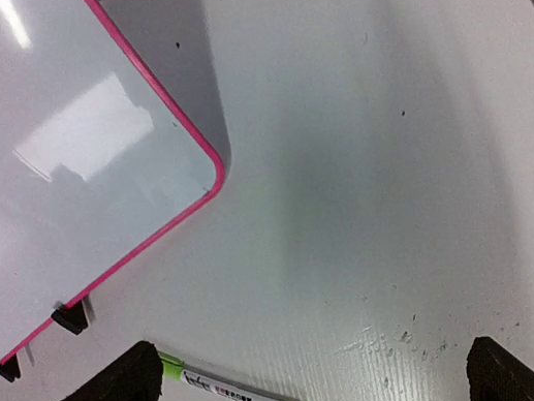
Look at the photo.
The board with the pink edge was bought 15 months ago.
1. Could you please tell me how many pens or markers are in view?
There is one in view.
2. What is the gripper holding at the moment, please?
Nothing
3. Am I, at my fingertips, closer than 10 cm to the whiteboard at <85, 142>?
No
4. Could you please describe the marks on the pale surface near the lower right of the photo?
Small dark specks and scuffs
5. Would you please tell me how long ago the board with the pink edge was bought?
It was bought 15 months ago.
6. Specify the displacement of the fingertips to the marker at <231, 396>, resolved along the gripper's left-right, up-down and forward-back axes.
6.4 cm to the left, 15.7 cm down, 7.4 cm forward
